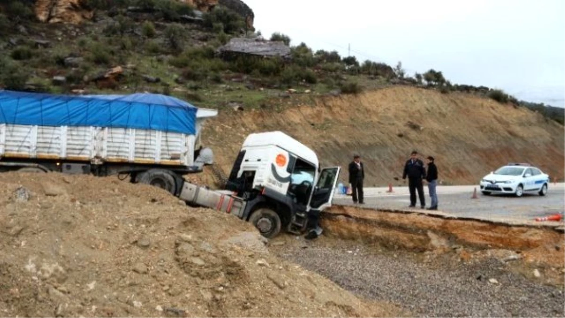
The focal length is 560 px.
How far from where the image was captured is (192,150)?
47.5 ft

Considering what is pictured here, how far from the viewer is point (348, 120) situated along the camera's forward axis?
116 feet

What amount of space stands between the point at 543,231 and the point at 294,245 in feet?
17.5

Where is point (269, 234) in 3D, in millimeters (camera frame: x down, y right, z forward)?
(1790, -308, 13273)

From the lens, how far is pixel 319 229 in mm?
13828

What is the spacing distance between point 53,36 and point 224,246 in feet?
116

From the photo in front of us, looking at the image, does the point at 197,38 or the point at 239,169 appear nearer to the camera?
the point at 239,169

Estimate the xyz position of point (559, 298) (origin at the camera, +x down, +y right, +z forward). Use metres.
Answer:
(2.29, 4.54, 9.15)

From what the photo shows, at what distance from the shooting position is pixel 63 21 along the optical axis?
41500 millimetres

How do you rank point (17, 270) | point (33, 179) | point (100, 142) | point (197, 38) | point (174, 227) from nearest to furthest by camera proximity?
point (17, 270), point (174, 227), point (33, 179), point (100, 142), point (197, 38)

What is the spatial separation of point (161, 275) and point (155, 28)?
131 feet

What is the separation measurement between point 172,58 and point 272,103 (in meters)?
8.48

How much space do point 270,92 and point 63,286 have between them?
28471 mm

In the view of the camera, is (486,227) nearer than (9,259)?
No

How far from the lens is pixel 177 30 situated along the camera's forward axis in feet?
135

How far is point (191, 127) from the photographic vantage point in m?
14.5

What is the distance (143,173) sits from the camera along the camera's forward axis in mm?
13773

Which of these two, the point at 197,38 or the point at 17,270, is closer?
the point at 17,270

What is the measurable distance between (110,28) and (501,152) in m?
30.7

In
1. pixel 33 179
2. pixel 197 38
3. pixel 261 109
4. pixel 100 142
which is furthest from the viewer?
pixel 197 38

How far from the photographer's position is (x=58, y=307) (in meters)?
5.28

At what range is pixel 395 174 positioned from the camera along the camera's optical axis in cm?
3278

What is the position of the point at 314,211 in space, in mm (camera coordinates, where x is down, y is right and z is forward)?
(1289, 777, 13648)
